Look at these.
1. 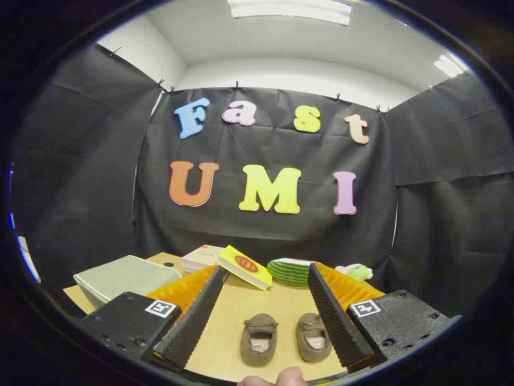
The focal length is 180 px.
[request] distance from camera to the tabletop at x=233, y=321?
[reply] 14.7 inches
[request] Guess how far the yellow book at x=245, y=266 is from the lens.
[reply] 26.4 inches
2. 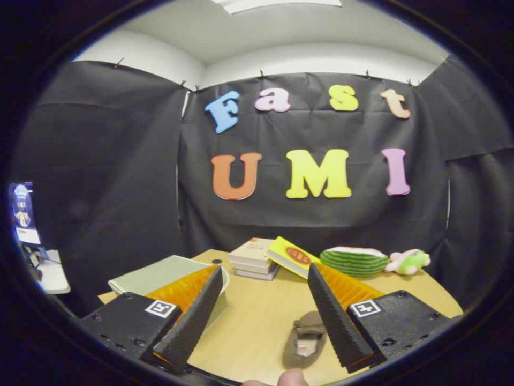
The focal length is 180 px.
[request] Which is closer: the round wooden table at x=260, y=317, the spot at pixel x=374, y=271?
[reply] the round wooden table at x=260, y=317
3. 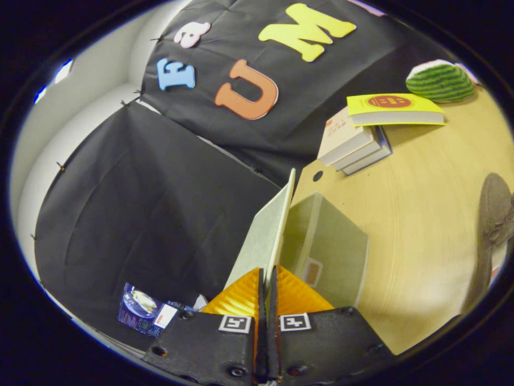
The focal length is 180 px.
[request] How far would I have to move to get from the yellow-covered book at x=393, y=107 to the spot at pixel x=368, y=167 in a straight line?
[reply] 8.8 inches
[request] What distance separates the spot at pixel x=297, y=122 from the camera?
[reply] 28.8 inches
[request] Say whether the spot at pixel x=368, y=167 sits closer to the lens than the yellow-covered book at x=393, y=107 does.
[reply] nope
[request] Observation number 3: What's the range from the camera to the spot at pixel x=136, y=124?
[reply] 39.0 inches
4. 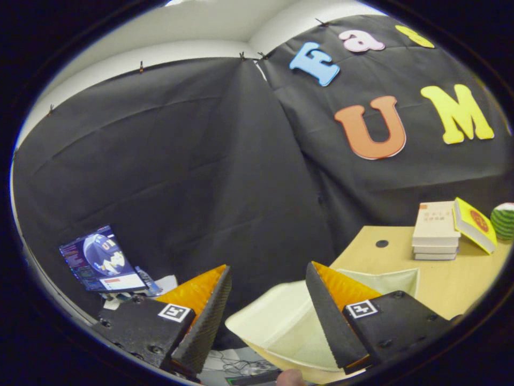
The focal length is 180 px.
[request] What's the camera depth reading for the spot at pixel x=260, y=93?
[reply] 37.2 inches
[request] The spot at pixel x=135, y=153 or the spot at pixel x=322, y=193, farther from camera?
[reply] the spot at pixel x=322, y=193
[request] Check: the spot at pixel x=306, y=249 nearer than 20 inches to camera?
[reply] nope
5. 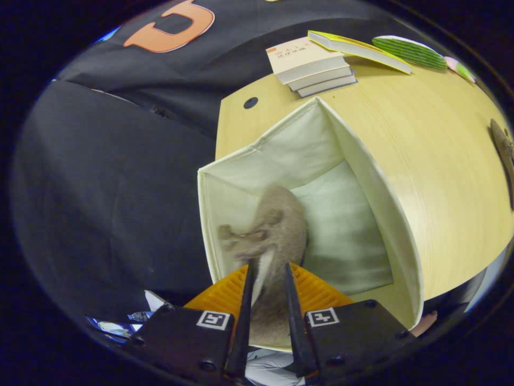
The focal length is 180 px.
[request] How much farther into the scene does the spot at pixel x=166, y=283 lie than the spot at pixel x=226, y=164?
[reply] 17.6 inches
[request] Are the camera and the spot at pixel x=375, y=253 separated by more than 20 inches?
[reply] nope
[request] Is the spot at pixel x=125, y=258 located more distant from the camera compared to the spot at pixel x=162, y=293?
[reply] nope
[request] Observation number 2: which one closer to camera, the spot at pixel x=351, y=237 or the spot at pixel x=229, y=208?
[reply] the spot at pixel x=351, y=237
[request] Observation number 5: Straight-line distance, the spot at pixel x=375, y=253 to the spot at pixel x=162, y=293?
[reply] 36.5 inches
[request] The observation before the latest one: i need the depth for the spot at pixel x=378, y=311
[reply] 2.0 inches
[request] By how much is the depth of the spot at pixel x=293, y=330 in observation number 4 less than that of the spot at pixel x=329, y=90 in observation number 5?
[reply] 5.5 inches
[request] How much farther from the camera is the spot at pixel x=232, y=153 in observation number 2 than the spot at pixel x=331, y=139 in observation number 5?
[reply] 34.7 inches
